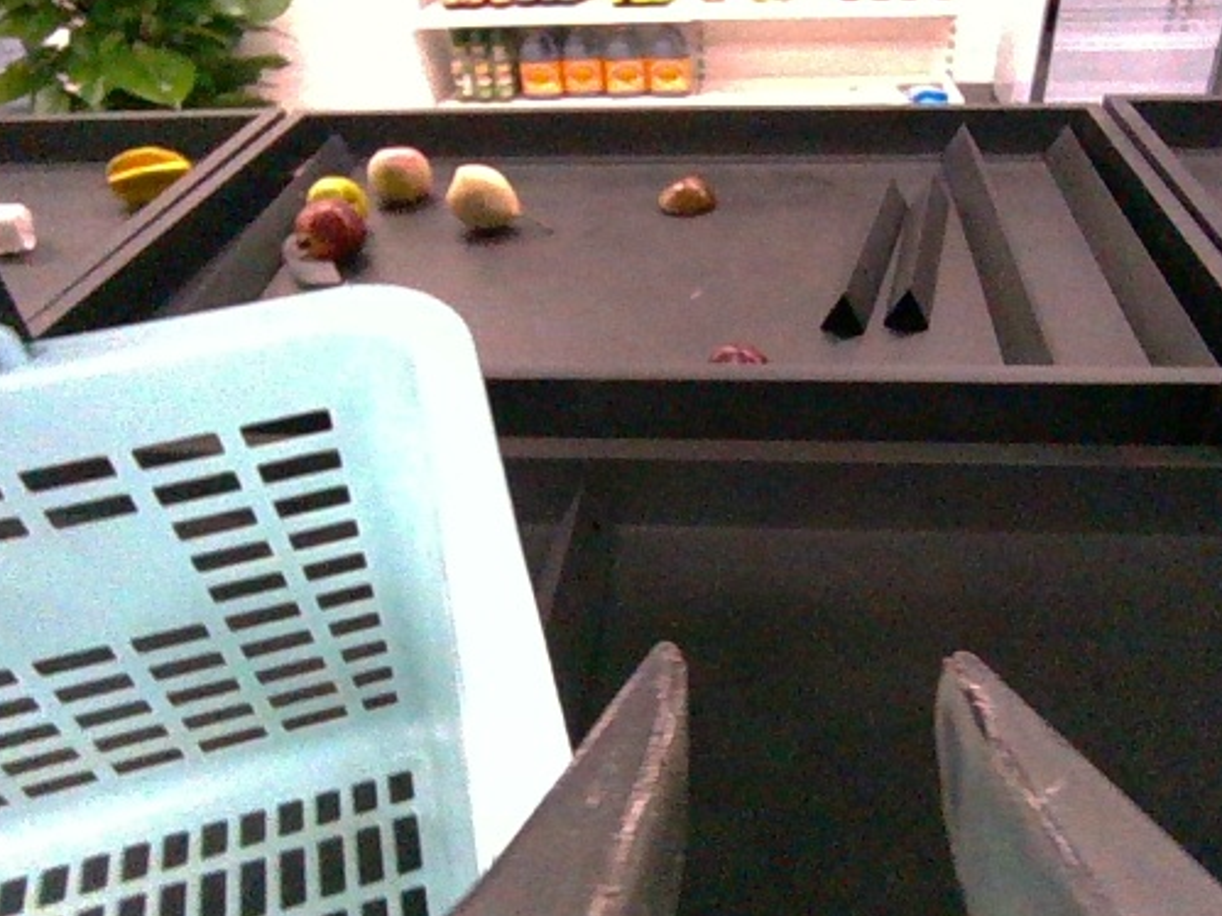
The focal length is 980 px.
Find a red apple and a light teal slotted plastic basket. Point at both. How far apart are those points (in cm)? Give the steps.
Red apple: at (329, 226), depth: about 114.3 cm
Light teal slotted plastic basket: at (253, 711), depth: about 36.7 cm
Gap across the image: about 47.5 cm
Depth gap = 114.3 - 36.7 = 77.6 cm
Distance = sqrt(gap across the image^2 + depth gap^2) = sqrt(47.5^2 + 77.6^2) = 91.0 cm
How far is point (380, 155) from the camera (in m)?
1.29
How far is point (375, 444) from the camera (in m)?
0.30
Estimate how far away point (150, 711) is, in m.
0.35
